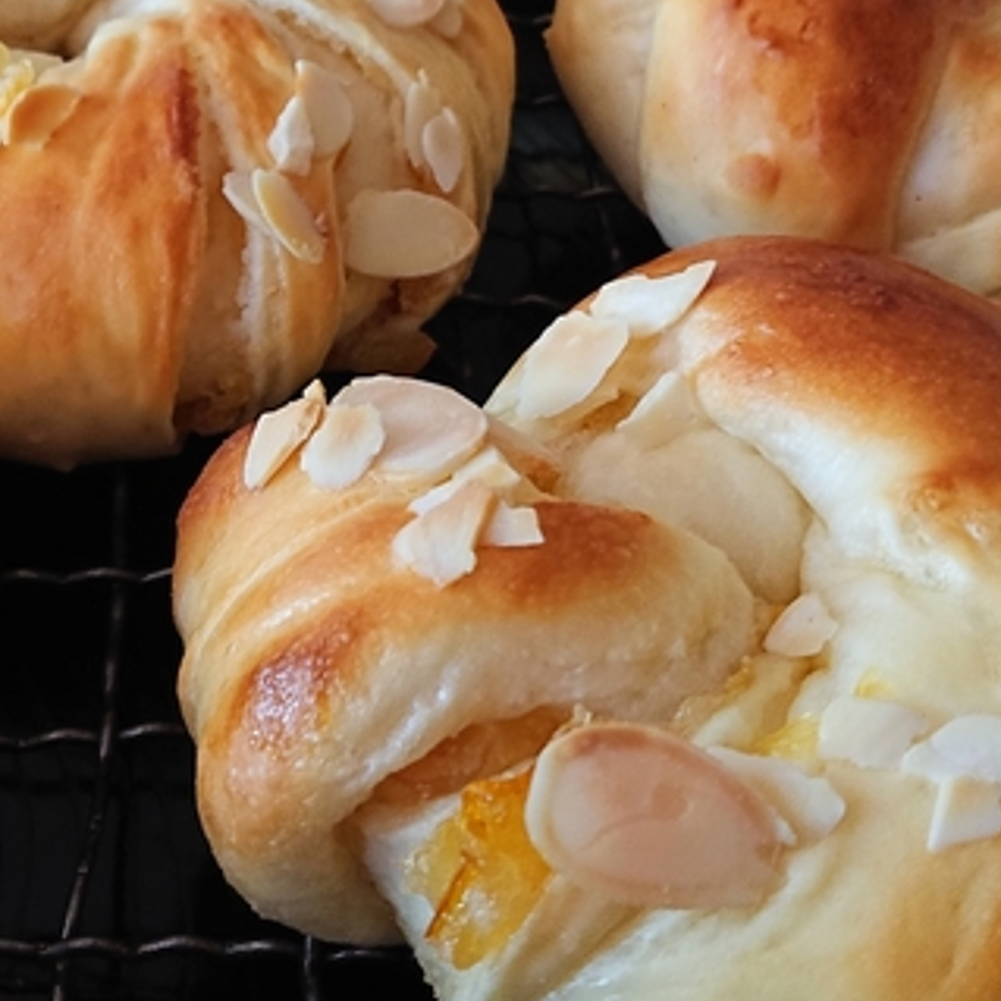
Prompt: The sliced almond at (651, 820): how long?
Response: In real life, the sliced almond at (651, 820) is about 1.9 cm long.

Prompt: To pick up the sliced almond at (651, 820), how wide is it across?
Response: Width-wise, the sliced almond at (651, 820) comes in at 1.3 cm.

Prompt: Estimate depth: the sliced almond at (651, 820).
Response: The sliced almond at (651, 820) sits 16.3 cm from the camera.

